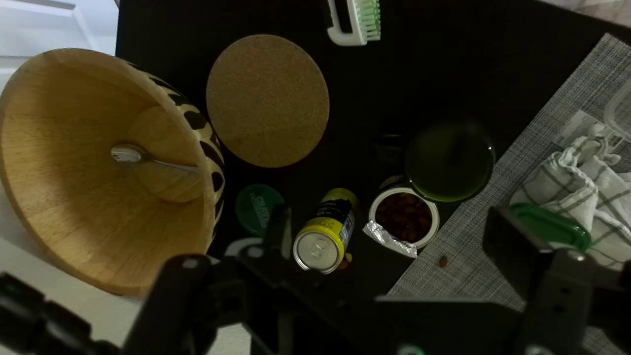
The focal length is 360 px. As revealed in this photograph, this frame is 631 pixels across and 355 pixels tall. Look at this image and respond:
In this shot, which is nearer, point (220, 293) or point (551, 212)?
point (220, 293)

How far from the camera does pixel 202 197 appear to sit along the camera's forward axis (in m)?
0.573

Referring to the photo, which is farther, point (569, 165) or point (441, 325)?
point (569, 165)

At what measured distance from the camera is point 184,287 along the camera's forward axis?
0.096m

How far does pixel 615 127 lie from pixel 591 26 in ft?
0.372

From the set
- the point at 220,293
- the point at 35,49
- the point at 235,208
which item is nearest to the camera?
the point at 220,293

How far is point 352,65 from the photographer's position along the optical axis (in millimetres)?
472

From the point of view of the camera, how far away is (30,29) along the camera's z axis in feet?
3.400

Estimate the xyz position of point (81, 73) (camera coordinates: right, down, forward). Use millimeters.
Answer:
(-282, -125, 431)

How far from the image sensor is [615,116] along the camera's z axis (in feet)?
1.292

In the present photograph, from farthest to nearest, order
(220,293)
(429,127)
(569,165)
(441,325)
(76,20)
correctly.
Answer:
(76,20)
(569,165)
(429,127)
(220,293)
(441,325)

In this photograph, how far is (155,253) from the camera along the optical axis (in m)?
0.517

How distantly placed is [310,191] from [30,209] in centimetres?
38.5

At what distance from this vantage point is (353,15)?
0.422 metres

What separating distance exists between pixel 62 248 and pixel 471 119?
555 millimetres

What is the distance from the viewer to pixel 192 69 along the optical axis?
0.533 m

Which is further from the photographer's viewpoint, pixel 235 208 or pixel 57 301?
pixel 235 208

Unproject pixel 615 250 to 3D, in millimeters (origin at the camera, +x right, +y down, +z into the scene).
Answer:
(333, 80, 405)

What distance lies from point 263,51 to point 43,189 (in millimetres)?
362

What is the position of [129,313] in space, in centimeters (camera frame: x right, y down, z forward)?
(-24.9, 17.8, 47.7)

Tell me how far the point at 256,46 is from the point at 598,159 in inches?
17.31

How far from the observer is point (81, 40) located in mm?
1165
